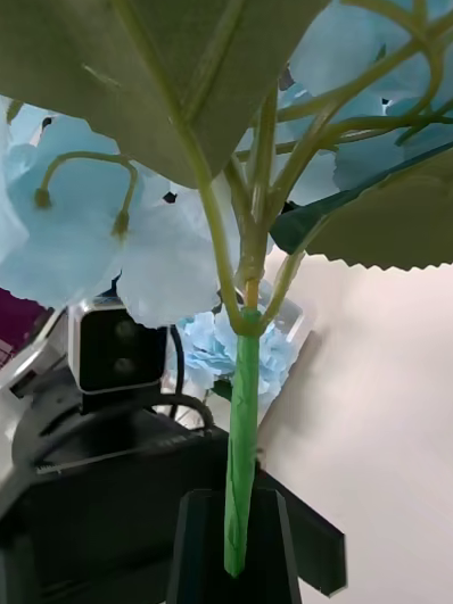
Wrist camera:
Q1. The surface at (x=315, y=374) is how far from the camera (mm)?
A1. The camera is 565 millimetres from the surface at (x=315, y=374).

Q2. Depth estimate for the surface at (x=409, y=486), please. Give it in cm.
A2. Depth: 39.4 centimetres.

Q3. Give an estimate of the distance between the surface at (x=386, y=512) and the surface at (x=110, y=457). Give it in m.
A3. It's about 0.313 metres.

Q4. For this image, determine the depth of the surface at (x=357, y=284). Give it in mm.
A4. 599 millimetres.

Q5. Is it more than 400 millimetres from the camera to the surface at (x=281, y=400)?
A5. Yes.

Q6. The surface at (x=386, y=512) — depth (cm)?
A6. 39.8 centimetres from the camera.

